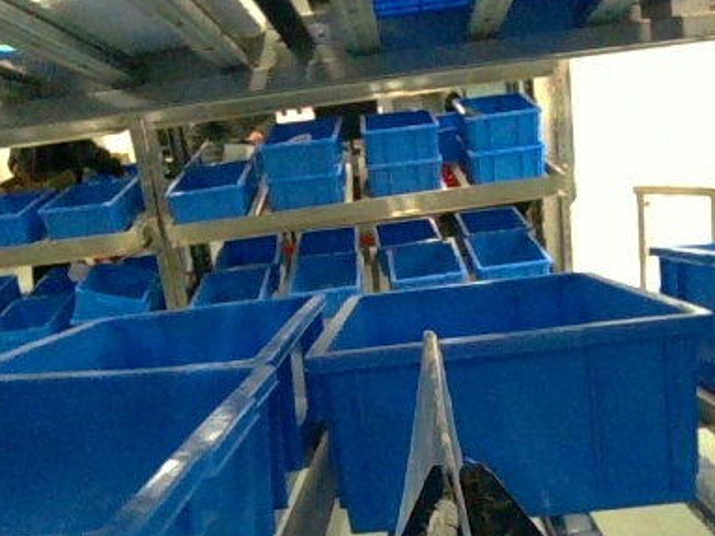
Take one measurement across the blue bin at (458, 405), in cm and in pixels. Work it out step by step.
Physical span ≈ 33.4 cm
Edges: (325, 420), (696, 379)
Span in pixels = √((696 − 325)² + (420 − 379)²) = 373 px
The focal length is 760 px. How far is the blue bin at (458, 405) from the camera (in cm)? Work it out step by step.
Distance from the camera = focal length × physical span / span in pixels = 760 × 33.4 / 373 = 68.1 cm
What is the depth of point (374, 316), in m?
1.07
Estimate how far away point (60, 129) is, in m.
1.09
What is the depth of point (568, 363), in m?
0.64
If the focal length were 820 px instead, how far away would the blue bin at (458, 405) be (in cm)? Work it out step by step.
Distance from the camera = focal length × physical span / span in pixels = 820 × 33.4 / 373 = 73.4 cm
